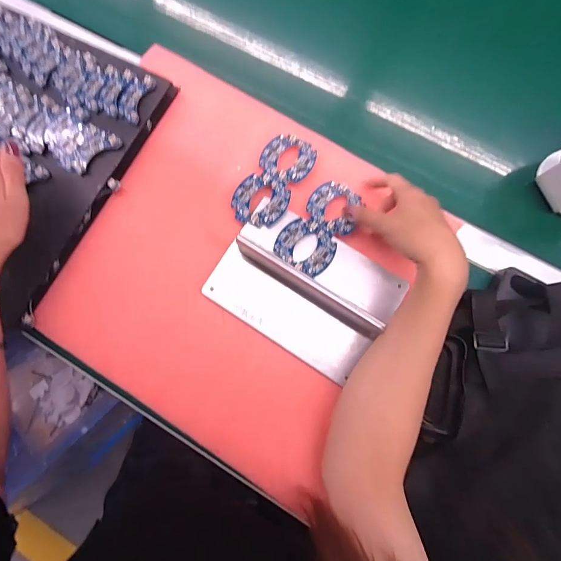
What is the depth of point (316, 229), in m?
0.408
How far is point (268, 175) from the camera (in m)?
0.427
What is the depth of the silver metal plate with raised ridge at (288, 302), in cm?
39.2
